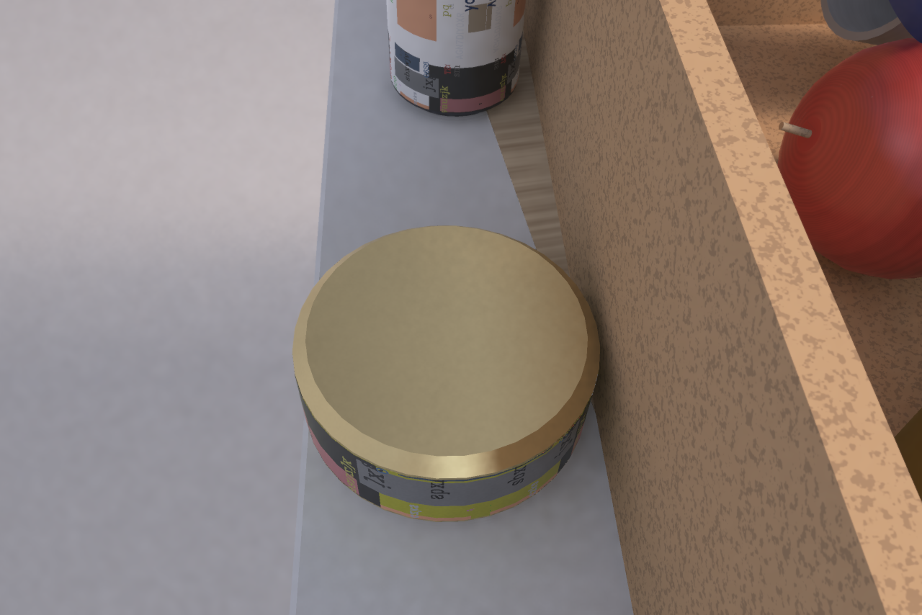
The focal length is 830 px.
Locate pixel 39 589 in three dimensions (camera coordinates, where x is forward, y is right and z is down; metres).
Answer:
(0.815, -0.415, 0.278)

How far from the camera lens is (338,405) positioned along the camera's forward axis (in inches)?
8.32

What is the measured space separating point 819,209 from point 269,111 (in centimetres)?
111.4

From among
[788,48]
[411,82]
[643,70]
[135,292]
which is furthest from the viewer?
[135,292]

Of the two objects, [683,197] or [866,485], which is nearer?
[866,485]

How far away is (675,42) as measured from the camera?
0.17 metres

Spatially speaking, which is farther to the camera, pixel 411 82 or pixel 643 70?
pixel 411 82

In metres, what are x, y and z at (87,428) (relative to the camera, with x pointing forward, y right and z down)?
(0.923, -0.417, 0.135)

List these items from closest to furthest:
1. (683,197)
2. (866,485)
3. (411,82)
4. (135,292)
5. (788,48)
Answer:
(866,485), (683,197), (411,82), (788,48), (135,292)

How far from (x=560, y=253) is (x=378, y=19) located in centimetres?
15.6

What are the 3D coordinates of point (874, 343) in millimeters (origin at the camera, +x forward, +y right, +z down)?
(267, 133, 12)

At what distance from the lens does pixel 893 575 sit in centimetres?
10.1

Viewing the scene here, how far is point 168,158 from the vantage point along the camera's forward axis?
118.9 centimetres

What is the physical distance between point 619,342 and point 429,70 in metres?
0.15

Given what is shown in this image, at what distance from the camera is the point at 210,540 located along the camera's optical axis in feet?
2.79

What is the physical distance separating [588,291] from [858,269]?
8.8cm

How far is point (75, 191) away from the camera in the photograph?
114.4 cm

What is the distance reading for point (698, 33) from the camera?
168mm

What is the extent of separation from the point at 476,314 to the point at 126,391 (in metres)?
0.83

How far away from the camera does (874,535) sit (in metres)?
0.10

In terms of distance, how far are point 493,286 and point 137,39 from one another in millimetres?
1316

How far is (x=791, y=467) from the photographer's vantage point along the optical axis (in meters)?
0.12

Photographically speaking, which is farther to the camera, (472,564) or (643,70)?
(472,564)
